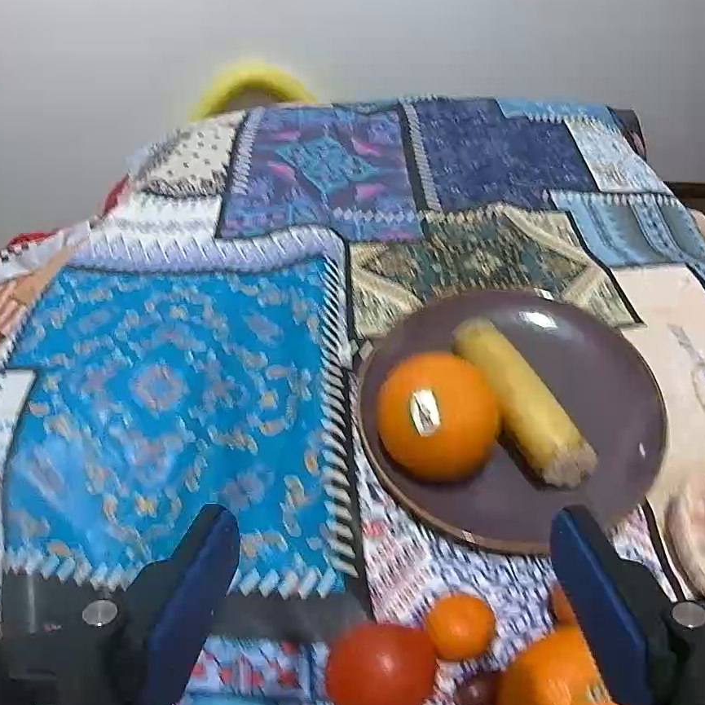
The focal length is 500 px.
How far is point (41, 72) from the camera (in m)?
0.845
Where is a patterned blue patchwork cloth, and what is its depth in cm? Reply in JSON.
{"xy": [184, 367], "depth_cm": 30.9}
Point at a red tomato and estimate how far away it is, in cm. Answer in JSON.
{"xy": [379, 673], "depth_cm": 17.6}
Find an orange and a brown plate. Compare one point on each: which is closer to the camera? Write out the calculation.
Orange: at (438, 408), depth ~ 24.6 cm
Brown plate: at (588, 364), depth ~ 32.5 cm
Compare the depths: 24.6 < 32.5
Answer: orange
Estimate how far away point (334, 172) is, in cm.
49.6
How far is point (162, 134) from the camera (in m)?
1.104
